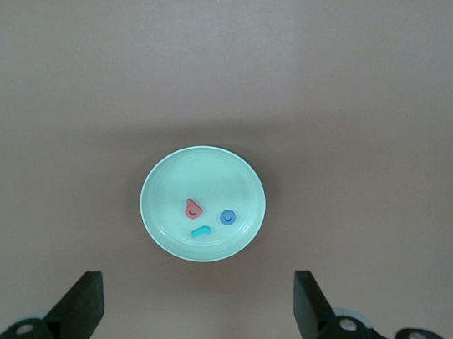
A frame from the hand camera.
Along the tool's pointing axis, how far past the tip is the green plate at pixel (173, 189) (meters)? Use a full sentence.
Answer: The gripper's remaining advance to be level with the green plate at pixel (173, 189) is 0.363 meters.
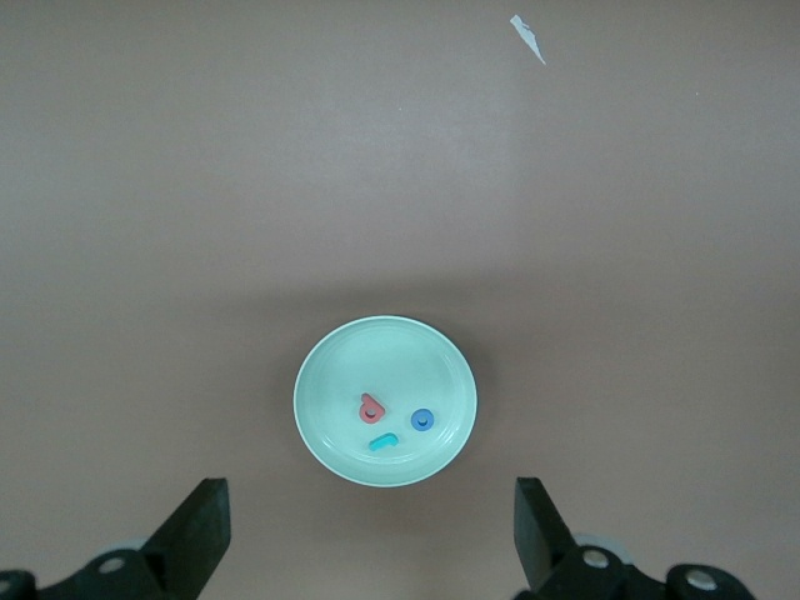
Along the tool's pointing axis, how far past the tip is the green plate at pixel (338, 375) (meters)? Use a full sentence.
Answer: The gripper's remaining advance to be level with the green plate at pixel (338, 375) is 0.372 meters.
